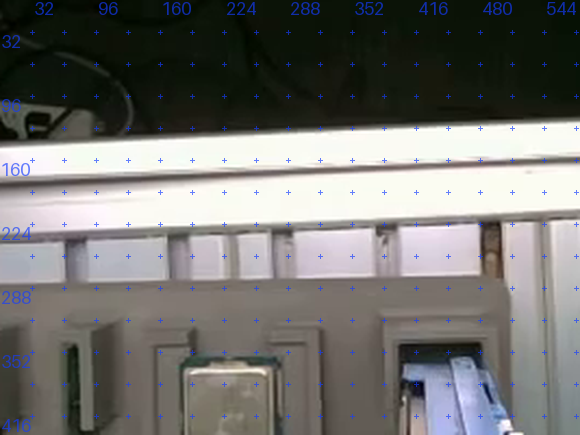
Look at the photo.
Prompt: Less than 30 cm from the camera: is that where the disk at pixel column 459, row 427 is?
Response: yes

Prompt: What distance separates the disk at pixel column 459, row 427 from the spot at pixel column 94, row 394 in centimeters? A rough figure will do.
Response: My estimate is 17 cm.

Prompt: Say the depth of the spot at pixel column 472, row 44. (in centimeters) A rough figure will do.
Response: 115 cm, roughly.

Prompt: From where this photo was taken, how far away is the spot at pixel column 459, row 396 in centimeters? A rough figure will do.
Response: About 21 cm from the camera.

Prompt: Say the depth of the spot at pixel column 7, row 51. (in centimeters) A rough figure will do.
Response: It's roughly 124 cm from the lens.

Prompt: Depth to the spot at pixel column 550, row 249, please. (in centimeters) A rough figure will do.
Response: Approximately 32 cm.

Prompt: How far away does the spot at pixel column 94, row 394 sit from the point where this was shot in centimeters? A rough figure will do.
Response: Somewhere near 31 cm.

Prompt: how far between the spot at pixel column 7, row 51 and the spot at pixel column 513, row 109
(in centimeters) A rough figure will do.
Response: Roughly 70 cm.

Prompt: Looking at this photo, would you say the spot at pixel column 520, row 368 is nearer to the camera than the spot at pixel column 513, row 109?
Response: yes

